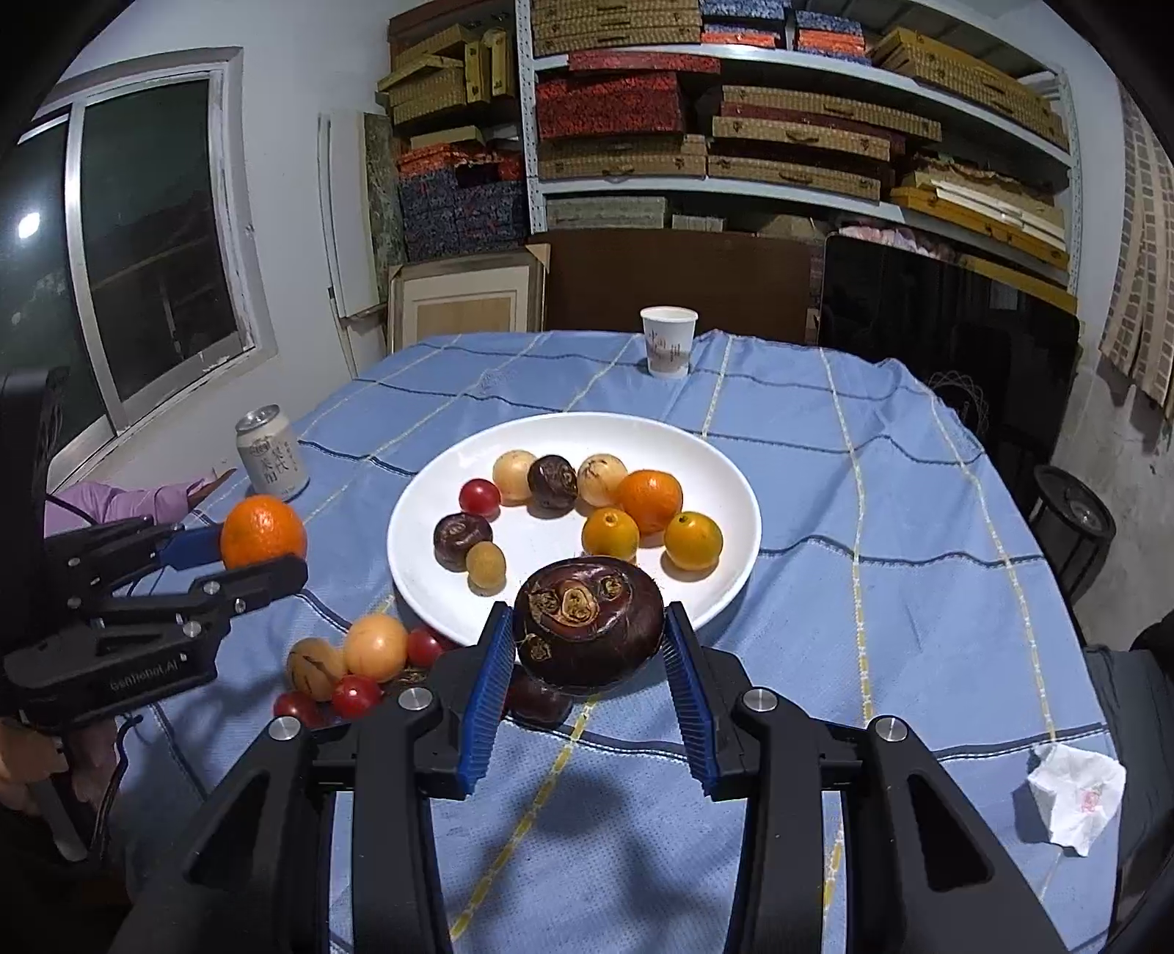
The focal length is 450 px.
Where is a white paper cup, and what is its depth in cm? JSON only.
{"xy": [670, 326], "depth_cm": 52.1}
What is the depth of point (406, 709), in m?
0.073
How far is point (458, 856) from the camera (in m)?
0.155
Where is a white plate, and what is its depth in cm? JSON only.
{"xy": [715, 488], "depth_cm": 33.6}
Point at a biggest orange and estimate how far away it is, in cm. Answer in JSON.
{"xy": [263, 528], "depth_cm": 15.4}
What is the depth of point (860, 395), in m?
0.520
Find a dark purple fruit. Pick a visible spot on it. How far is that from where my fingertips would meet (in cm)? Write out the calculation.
Where the fingertips would meet: at (594, 624), depth ≈ 12.9 cm
Dark purple fruit: at (588, 617), depth ≈ 11.0 cm
Ahead = object depth - fingertip depth = 11.0 - 12.9 = -1.9 cm
Right of the fingertips ≈ -0.1 cm
Down from the fingertips ≈ -0.7 cm
Total distance = sqrt(ahead^2 + right^2 + down^2) = sqrt((-1.9)^2 + (-0.1)^2 + (-0.7)^2) = 2.0 cm
